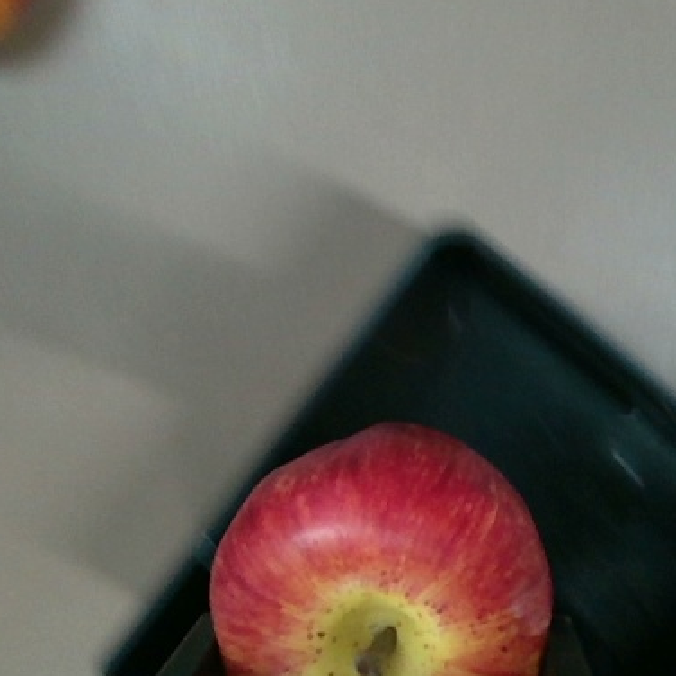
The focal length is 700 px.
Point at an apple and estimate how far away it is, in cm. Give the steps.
Location: (380, 572)
Edges: (227, 674), (542, 548)
Apparent span = √((542 - 227)² + (674 - 548)²) = 339 px
True span ≈ 6.7 cm
Depth = focal length × true span / apparent span = 700 × 6.7 / 339 = 13.8 cm
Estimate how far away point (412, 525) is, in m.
0.130
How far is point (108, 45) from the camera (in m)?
0.310
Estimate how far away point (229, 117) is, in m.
0.320
